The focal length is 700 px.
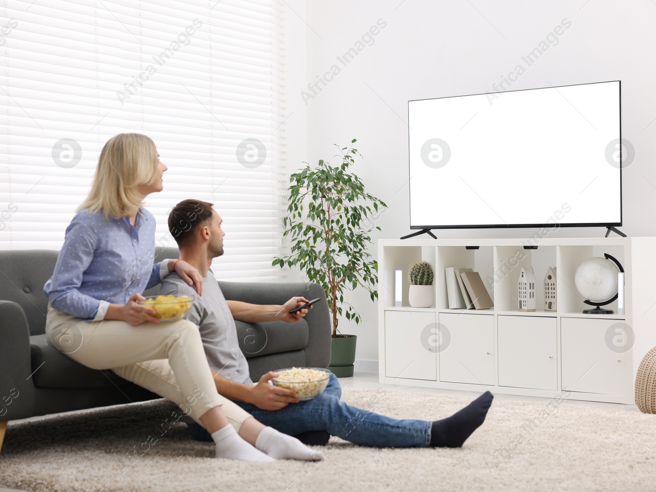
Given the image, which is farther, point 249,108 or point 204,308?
point 249,108

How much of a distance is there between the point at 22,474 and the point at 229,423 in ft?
2.00

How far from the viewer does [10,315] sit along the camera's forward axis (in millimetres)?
2104

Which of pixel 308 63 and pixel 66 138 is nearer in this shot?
pixel 66 138

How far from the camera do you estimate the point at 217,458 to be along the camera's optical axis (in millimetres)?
2070

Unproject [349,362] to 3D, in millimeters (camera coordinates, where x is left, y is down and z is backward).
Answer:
(-135, 723, -4373)

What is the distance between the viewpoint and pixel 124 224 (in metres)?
2.32

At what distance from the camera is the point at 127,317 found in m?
2.12

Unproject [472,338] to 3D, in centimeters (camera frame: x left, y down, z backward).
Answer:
(-77, 49, -372)

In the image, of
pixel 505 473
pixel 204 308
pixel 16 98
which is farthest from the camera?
pixel 16 98

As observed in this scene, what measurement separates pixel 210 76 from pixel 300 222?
1.13 meters

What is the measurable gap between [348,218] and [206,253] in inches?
82.1

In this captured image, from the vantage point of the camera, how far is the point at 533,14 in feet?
13.3

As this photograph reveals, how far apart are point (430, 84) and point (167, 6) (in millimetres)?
1654

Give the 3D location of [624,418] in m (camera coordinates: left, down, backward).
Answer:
(-1.13, 0.66, -2.64)

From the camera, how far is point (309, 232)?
484cm

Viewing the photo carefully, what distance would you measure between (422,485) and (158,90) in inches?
116

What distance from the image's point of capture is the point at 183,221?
2.35m

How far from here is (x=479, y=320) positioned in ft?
12.1

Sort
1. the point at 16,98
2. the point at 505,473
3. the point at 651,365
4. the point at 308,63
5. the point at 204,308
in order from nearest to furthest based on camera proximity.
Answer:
the point at 505,473 → the point at 204,308 → the point at 651,365 → the point at 16,98 → the point at 308,63

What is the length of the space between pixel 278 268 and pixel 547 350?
6.48 ft

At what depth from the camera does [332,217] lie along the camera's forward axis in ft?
15.6
